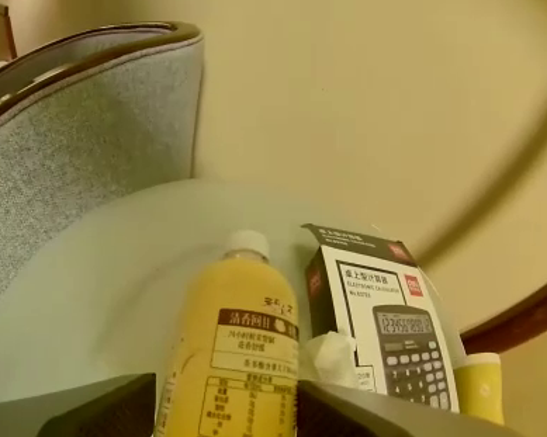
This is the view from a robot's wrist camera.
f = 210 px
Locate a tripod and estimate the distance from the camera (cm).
Not in the image.
Where in the image do you see a yellow juice bottle, and how far from the camera (in cm)?
(228, 415), 4.8 cm
How far off is the crumpled tissue from whoever took this picture?
About 10.7 cm.
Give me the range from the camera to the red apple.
Not visible.
